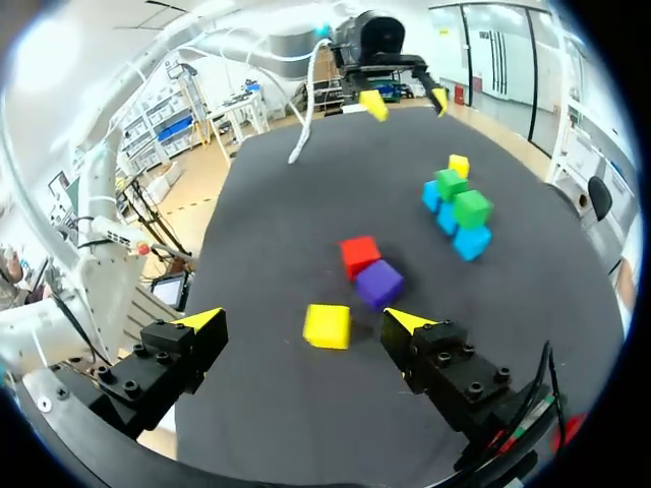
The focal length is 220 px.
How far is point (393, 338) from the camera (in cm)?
8.7
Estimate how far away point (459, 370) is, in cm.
4.5
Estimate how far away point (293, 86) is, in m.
3.283
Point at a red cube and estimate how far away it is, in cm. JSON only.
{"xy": [360, 251], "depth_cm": 19.9}
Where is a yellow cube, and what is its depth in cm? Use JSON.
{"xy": [327, 329], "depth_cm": 15.3}
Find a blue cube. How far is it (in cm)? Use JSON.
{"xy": [471, 243], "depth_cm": 18.1}
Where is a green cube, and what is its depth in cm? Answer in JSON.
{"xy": [473, 208], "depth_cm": 16.6}
